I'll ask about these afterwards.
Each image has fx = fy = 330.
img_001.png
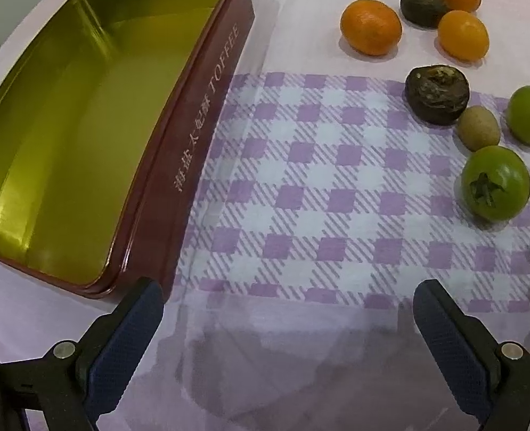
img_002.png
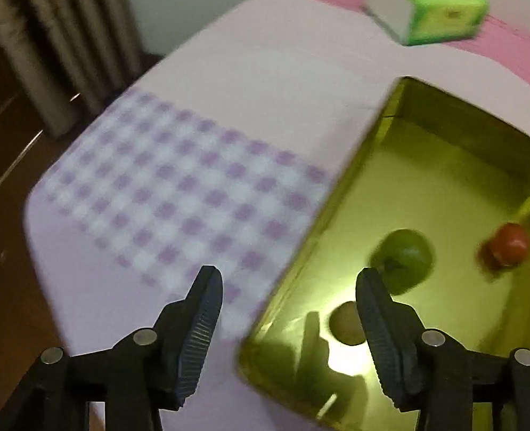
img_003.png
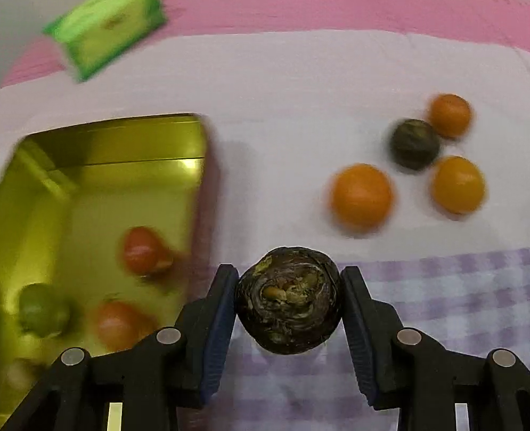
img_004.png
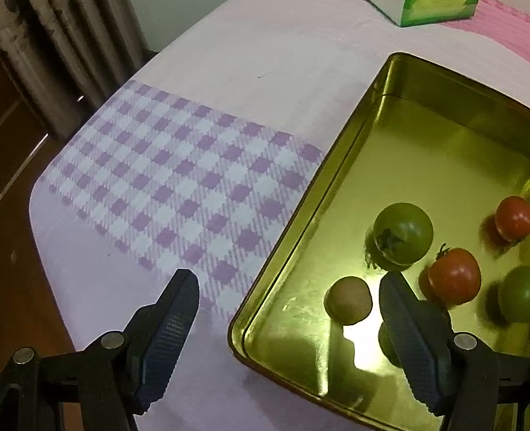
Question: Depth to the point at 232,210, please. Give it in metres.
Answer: 0.22

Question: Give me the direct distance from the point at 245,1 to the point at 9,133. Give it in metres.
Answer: 0.99

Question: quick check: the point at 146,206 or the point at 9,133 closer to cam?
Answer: point at 146,206

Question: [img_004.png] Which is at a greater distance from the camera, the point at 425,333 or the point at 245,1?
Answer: point at 245,1

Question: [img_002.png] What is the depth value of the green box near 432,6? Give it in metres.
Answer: 0.26

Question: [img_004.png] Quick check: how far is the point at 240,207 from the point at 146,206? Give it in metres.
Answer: 0.07

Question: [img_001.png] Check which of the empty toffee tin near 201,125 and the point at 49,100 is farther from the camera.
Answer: point at 49,100

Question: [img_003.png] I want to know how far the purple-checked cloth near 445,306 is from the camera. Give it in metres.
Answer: 0.16

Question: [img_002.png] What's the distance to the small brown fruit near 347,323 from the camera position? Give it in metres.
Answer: 0.17

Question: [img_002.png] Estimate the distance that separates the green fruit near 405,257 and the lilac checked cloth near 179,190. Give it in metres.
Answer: 0.16

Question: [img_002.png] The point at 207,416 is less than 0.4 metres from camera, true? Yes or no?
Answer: Yes.

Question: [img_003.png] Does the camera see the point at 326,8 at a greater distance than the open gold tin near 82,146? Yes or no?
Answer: Yes.

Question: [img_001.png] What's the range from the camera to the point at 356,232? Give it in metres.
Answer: 0.15

